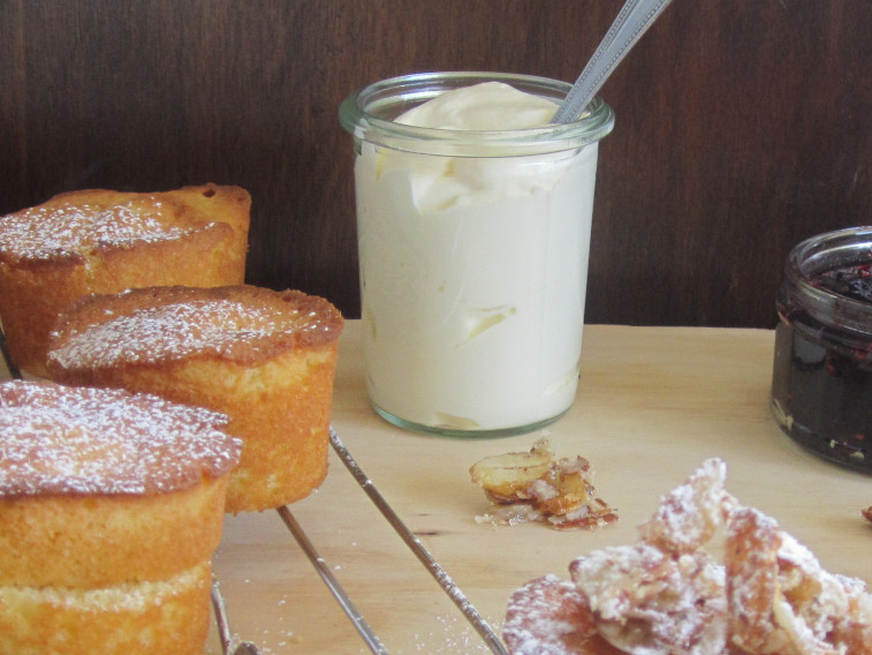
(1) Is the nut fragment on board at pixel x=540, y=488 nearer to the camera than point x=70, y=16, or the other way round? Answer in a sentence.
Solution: That would be the nut fragment on board at pixel x=540, y=488.
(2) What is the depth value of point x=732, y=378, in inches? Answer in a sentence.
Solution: Its depth is about 25.4 inches.
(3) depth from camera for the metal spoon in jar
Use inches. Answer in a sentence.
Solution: The metal spoon in jar sits about 21.4 inches away.
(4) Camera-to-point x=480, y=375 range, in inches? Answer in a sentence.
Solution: Its depth is about 23.1 inches.
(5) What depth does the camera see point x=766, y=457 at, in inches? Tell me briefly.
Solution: About 23.3 inches.
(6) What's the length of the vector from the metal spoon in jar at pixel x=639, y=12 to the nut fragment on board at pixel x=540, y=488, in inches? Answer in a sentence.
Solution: My estimate is 4.7 inches.
